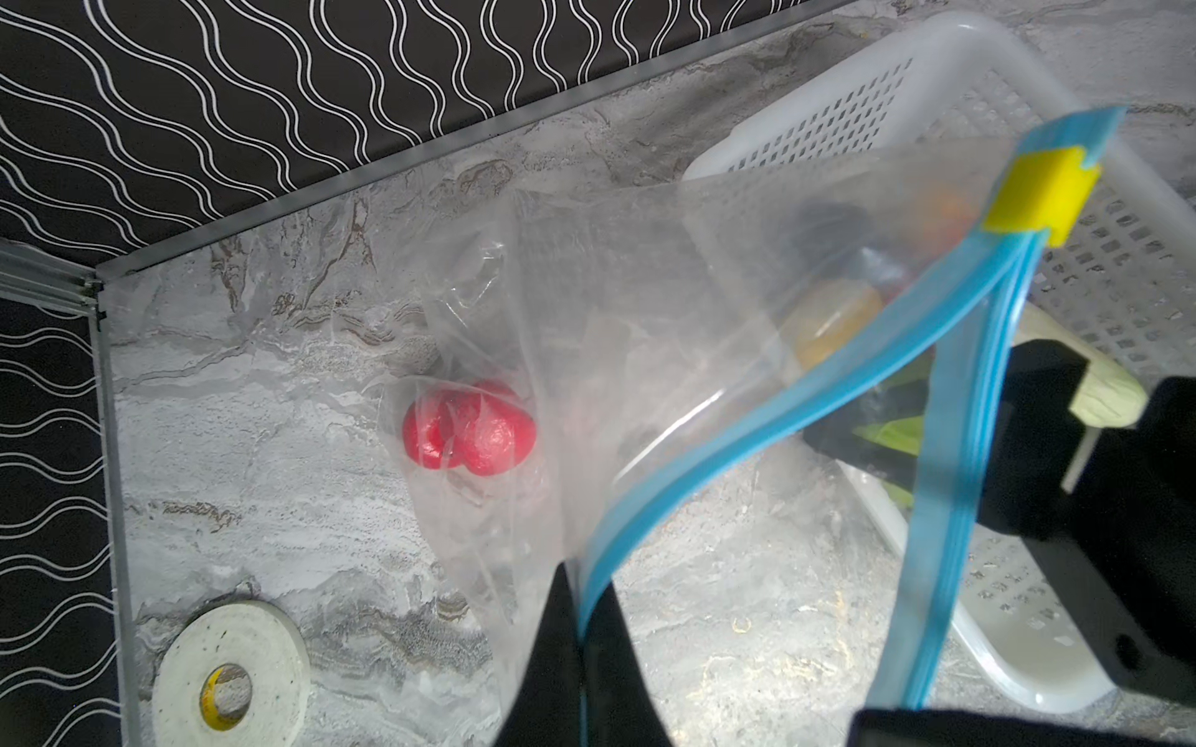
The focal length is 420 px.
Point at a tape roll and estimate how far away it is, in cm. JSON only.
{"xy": [243, 634], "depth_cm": 32.8}
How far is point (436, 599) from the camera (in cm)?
33.4
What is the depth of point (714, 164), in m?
0.284
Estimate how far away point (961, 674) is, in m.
0.302
